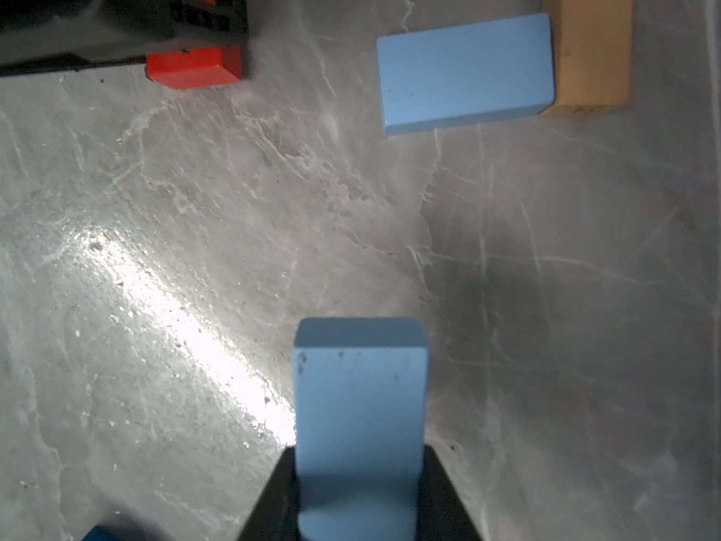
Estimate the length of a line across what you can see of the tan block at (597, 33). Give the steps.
True size: about 2.7 cm
Endpoints: (552, 33), (632, 33)
Size in the image = 632 - 552 = 80 px
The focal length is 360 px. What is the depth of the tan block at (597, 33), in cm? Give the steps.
Distance = focal length * true size / size in the image = 360 * 2.7 / 80 = 12.2 cm
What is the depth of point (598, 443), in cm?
14.8
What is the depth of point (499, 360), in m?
0.15
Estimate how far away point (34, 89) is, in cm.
14.5
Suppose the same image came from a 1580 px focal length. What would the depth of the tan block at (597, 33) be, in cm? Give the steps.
Distance = focal length * true size / size in the image = 1580 * 2.7 / 80 = 53.3 cm
